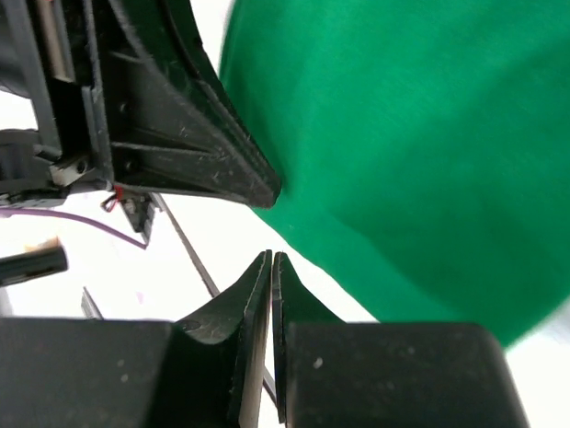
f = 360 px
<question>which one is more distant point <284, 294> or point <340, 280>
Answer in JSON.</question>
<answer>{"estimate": "point <340, 280>"}</answer>
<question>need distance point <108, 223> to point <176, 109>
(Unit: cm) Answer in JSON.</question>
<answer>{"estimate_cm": 48.9}</answer>
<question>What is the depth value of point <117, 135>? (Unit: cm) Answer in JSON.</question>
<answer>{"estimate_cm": 16.8}</answer>
